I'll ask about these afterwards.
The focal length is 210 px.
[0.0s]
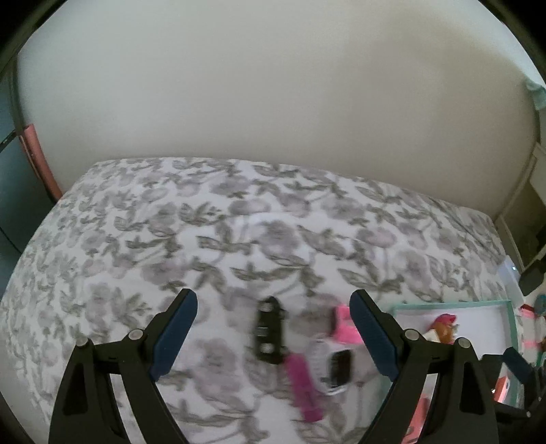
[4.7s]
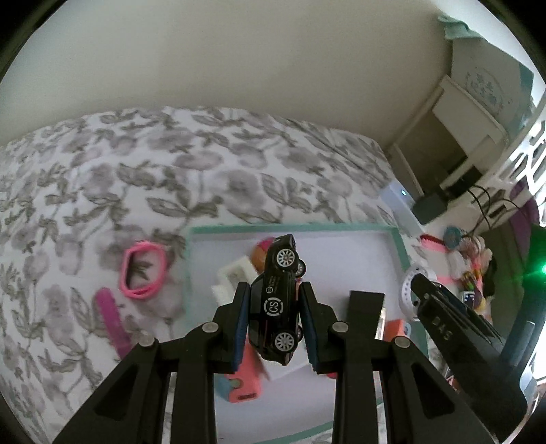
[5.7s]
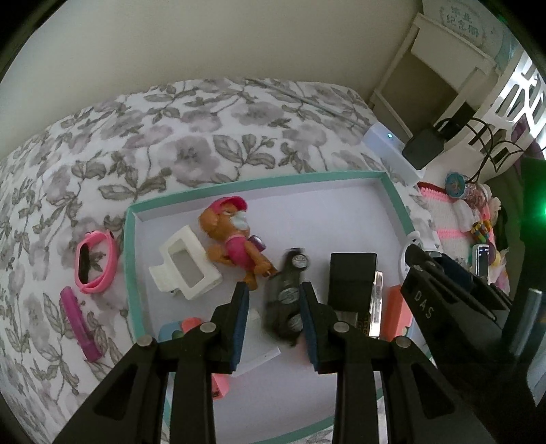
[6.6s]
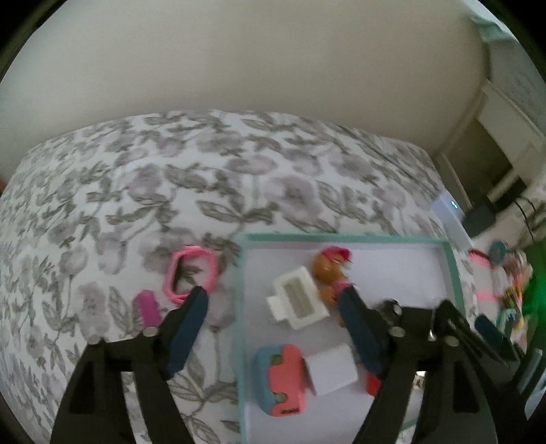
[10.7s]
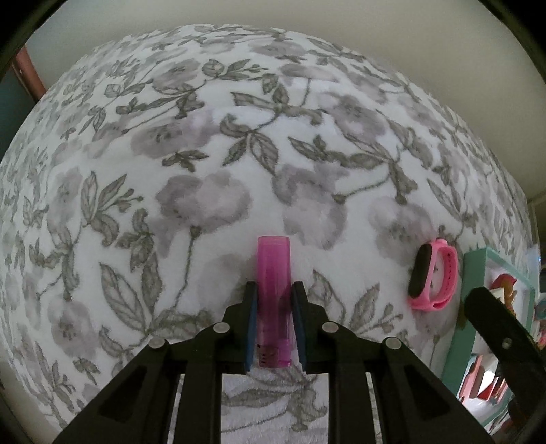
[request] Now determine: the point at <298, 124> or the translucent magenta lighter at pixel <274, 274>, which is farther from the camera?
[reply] the point at <298, 124>
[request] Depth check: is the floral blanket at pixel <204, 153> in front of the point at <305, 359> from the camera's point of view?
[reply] no
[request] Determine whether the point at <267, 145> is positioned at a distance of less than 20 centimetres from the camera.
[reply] yes
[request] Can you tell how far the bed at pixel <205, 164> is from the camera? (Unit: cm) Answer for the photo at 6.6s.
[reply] 27.9 centimetres
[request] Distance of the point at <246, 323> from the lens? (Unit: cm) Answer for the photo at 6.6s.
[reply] 19.1 centimetres
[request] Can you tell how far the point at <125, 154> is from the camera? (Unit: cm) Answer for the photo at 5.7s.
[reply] 20.0 centimetres
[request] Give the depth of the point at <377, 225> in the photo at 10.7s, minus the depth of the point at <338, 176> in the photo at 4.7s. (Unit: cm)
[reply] -19.3 centimetres
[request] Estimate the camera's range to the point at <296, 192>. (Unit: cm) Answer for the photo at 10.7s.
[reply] 14.6 centimetres
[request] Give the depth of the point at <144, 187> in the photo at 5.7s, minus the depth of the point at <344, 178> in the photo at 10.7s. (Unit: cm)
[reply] 4.5 centimetres
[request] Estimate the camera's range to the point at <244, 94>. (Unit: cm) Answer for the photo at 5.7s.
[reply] 28.6 centimetres
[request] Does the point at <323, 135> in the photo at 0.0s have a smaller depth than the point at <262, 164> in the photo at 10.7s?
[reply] no
